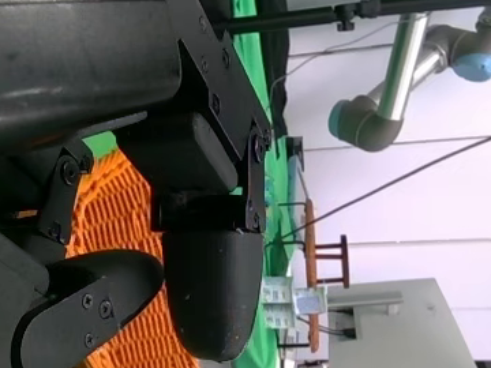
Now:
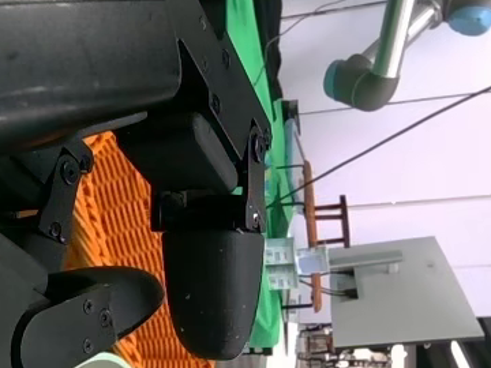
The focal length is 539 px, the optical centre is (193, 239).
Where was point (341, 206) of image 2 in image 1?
[342, 245]
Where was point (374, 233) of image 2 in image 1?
[374, 274]
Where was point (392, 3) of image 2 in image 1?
[398, 46]
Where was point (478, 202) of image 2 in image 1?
[479, 245]
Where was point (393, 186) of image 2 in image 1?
[395, 225]
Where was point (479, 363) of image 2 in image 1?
out of view
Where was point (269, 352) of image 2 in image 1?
out of view
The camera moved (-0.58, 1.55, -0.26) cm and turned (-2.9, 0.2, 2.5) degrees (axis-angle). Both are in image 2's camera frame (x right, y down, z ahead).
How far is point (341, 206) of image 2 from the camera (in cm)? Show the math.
Same point in image 1: (342, 245)
Lens distortion: small
Corrected for the turn = (342, 245) rotated by (2.9, -0.2, -2.5) degrees = (340, 211)
Shift in y = 211 - 206 = 5 px, too small to triangulate
Estimated depth: about 119.7 cm
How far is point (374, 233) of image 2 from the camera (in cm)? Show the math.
Same point in image 1: (374, 274)
Lens distortion: small
Corrected for the turn = (374, 274) rotated by (2.9, -0.2, -2.5) degrees = (372, 239)
Shift in y = 239 - 233 = 6 px, too small to triangulate
Estimated depth: about 213.1 cm
